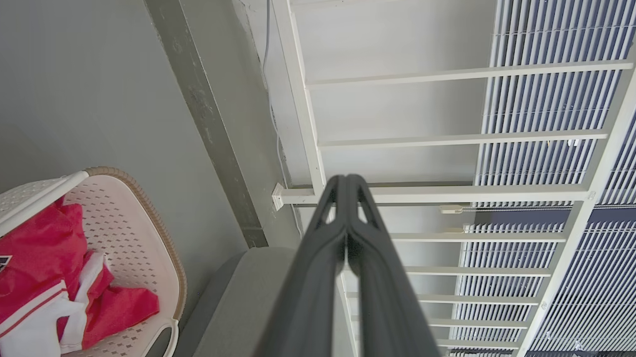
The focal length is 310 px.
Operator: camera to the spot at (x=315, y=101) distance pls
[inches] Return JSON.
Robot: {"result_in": 41.9}
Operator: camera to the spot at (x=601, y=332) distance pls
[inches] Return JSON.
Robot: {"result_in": 51.4}
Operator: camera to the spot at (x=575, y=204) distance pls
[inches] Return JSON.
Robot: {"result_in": 35.5}
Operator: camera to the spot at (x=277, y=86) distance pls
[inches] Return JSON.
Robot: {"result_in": 40.7}
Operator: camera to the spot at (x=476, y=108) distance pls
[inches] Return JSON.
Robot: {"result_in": 38.5}
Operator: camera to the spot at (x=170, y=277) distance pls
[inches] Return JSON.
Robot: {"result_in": 19.9}
